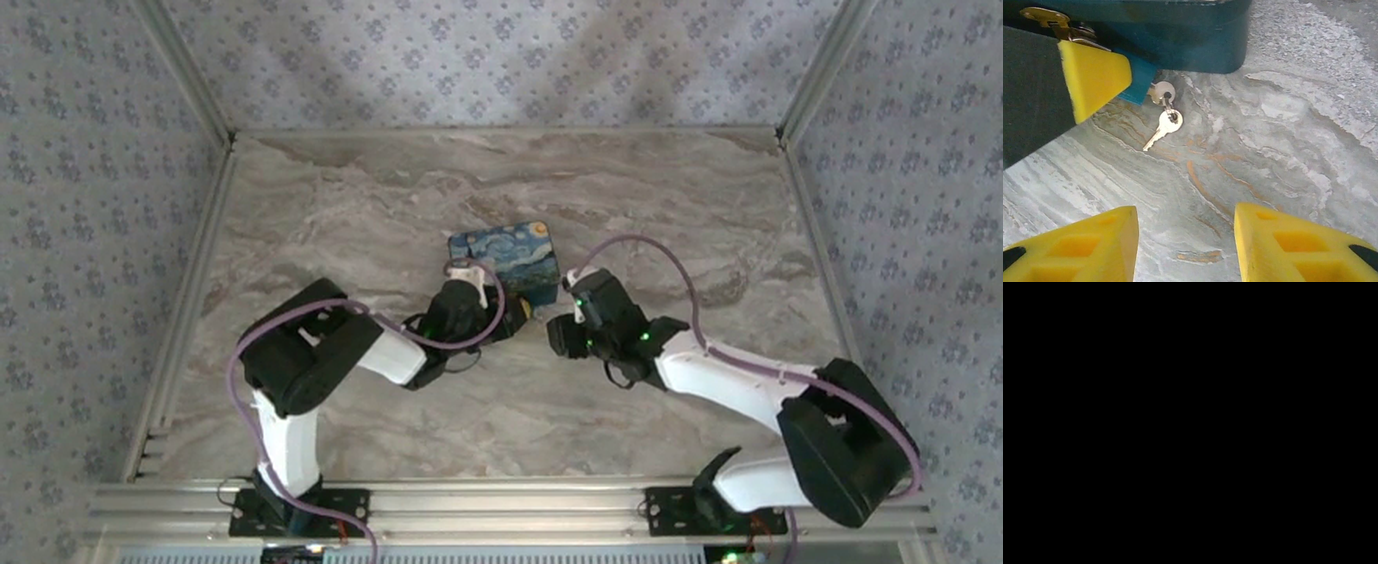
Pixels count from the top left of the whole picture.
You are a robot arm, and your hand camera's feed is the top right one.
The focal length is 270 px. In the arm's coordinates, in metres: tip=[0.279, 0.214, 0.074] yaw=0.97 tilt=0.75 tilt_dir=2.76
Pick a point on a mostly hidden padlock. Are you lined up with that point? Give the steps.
Mostly hidden padlock: pixel (1083, 33)
Where the gripper would land if lowered straight down: (1207, 207)
Error right in the image ≈ -0.044 m
Error up in the image ≈ 0.074 m
Image right, in the arm's axes = (cos(yaw), sin(yaw)) = (cos(0.97), sin(0.97)) = (0.565, 0.825)
Image up, in the arm's axes = (-sin(yaw), cos(yaw)) = (-0.825, 0.565)
Move = error right × image right + error up × image up = -0.044 × (0.565, 0.825) + 0.074 × (-0.825, 0.565) = (-0.086, 0.006) m
Target = tip + move = (0.279, 0.214) + (-0.086, 0.006) = (0.193, 0.220) m
Length of the move = √((-0.086)² + 0.006²) = 0.086 m
Lined up (within 0.02 m)? 0.086 ≥ 0.02, so no
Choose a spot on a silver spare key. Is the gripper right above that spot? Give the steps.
Silver spare key: pixel (1162, 129)
Where the gripper would land if lowered straight down: (1207, 207)
Error right in the image ≈ -0.025 m
Error up in the image ≈ 0.044 m
Image right, in the arm's axes = (cos(yaw), sin(yaw)) = (cos(0.97), sin(0.97)) = (0.565, 0.825)
Image up, in the arm's axes = (-sin(yaw), cos(yaw)) = (-0.825, 0.565)
Move = error right × image right + error up × image up = -0.025 × (0.565, 0.825) + 0.044 × (-0.825, 0.565) = (-0.050, 0.004) m
Target = tip + move = (0.279, 0.214) + (-0.050, 0.004) = (0.229, 0.218) m
Length of the move = √((-0.050)² + 0.004²) = 0.050 m
Lined up (within 0.02 m)? 0.050 ≥ 0.02, so no
